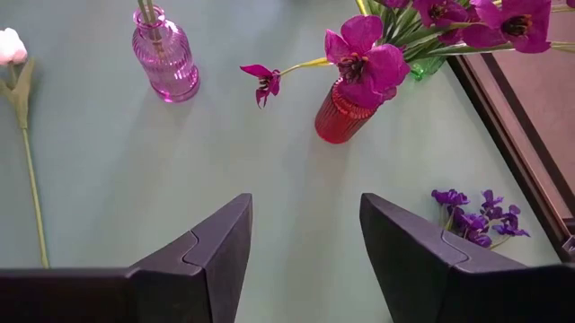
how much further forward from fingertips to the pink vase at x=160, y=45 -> 23.9 cm.
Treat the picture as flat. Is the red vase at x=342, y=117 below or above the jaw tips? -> Above.
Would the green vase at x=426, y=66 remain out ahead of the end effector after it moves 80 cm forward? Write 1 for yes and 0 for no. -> 0
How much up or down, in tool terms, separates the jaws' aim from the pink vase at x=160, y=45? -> 6.2 cm up.
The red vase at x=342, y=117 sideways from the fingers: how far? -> 5.5 cm right.
